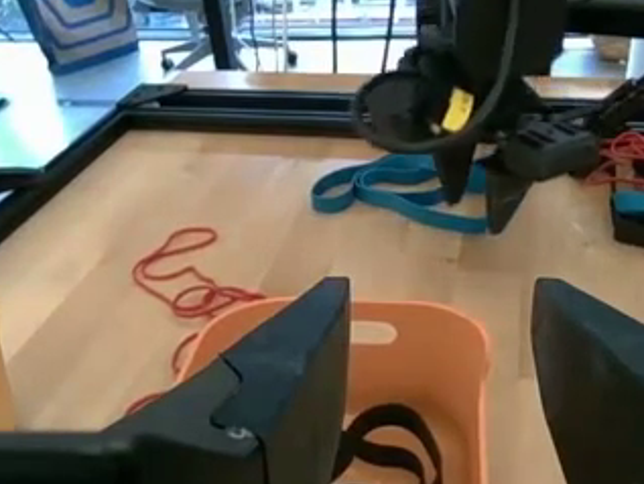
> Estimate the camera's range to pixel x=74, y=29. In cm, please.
336
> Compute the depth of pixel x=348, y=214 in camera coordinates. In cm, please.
56
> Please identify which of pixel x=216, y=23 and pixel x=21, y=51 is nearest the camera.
pixel x=216, y=23
